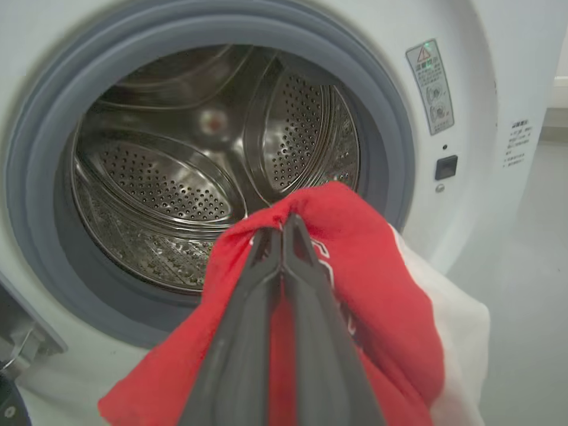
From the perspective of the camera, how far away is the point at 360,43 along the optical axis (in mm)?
208

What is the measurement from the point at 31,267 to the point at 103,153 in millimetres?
377

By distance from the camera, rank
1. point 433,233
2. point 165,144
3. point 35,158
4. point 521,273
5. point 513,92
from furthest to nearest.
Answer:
point 521,273, point 165,144, point 433,233, point 513,92, point 35,158

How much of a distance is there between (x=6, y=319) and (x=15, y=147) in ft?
0.50

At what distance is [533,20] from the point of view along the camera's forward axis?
0.21 meters

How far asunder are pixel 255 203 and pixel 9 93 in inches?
21.18

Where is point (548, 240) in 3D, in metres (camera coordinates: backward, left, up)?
(-0.787, -0.738, -0.077)

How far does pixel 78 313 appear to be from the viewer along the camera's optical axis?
10.31 inches

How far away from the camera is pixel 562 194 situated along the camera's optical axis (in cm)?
92.6

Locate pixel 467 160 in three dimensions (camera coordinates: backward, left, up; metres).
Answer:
(-0.287, -0.183, 0.052)

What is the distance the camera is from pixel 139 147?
1.846 feet

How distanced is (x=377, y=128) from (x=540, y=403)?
60.8 cm

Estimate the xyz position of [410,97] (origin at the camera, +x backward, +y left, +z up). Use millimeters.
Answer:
(-240, -106, 97)

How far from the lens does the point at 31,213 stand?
0.21 m

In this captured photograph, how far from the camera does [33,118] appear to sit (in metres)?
0.18

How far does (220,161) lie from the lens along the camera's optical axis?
624 millimetres

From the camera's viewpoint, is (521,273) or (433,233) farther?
(521,273)

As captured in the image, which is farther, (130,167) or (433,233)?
(130,167)

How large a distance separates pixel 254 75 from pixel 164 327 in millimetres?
467

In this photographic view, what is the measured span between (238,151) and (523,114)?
491 mm

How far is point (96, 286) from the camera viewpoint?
0.27 m

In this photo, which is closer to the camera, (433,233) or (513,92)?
(513,92)

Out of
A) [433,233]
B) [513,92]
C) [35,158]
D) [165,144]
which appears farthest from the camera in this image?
[165,144]
